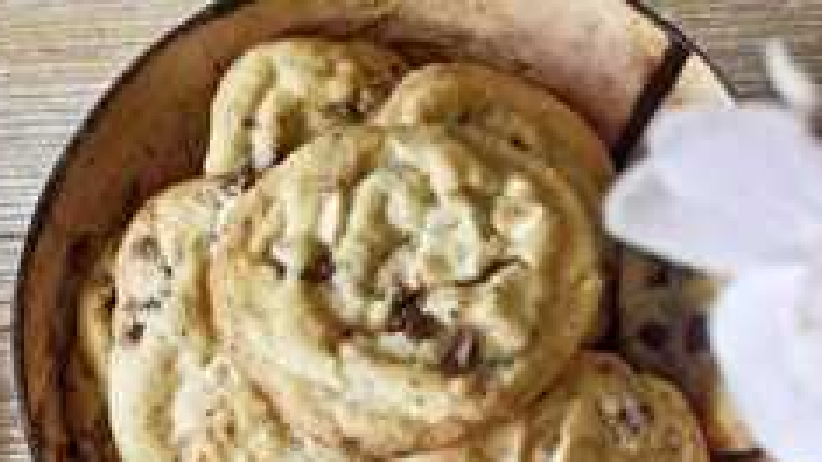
Prompt: Is the cookie in bowl at (407,285) or the flower petal at (781,383) the nearer one? Tell me briefly.
Response: I'd say the flower petal.

Prompt: Give your best guess for how wide the cookie in bowl at (407,285) is. (in inches) A rough figure will do. Tell me briefly.
Response: It's about 3 inches across.

